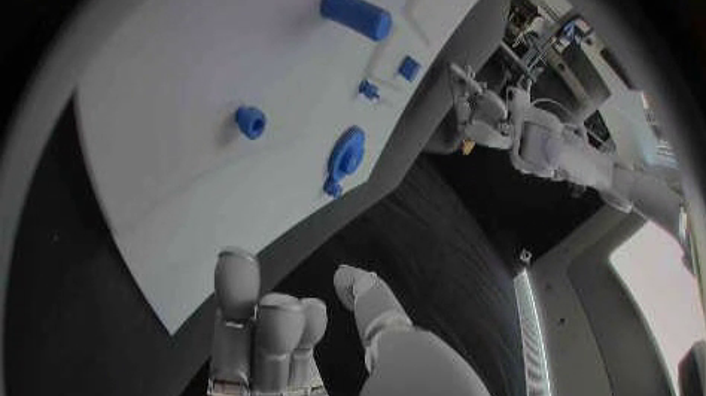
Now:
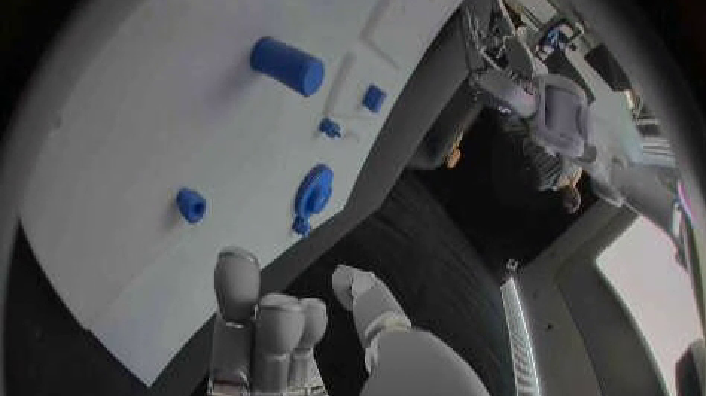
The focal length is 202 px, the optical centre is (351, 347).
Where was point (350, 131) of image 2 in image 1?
[385, 97]
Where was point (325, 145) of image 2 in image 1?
[361, 106]
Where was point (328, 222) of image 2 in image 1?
[354, 190]
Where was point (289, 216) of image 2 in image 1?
[323, 173]
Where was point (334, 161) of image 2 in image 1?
[368, 124]
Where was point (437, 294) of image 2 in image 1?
[450, 279]
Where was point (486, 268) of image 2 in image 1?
[498, 258]
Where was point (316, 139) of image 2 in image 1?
[355, 98]
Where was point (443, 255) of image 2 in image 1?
[456, 241]
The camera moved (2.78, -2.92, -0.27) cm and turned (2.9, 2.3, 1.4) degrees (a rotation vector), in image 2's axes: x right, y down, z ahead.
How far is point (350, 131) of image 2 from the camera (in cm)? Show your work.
In image 1: (385, 97)
Lens distortion: too large to triangulate
Estimated depth ≈ 19.1 cm
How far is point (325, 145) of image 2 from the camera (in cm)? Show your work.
In image 1: (361, 106)
Lens distortion: too large to triangulate
Estimated depth ≈ 17.4 cm
